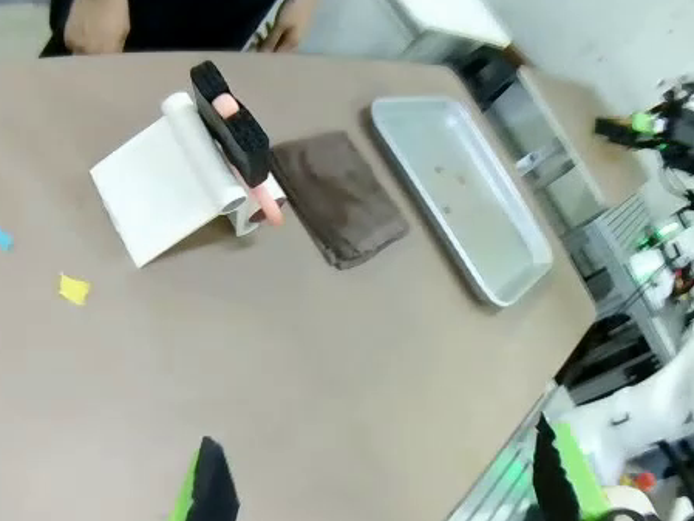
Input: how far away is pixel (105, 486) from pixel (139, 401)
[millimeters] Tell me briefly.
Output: Around 72 millimeters.
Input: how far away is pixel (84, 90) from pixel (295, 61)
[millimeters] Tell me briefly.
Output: Around 353 millimeters.
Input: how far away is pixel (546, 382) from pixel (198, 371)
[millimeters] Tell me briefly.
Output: Around 575 millimeters.
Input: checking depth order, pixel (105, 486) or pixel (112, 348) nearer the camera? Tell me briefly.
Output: Pixel (105, 486), I think.
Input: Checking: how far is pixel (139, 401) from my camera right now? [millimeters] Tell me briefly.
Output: Approximately 396 millimeters.
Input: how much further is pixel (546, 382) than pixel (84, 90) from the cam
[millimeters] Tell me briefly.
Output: 311 millimeters behind.
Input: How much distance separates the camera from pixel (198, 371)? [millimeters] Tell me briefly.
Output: Estimated at 443 millimeters.
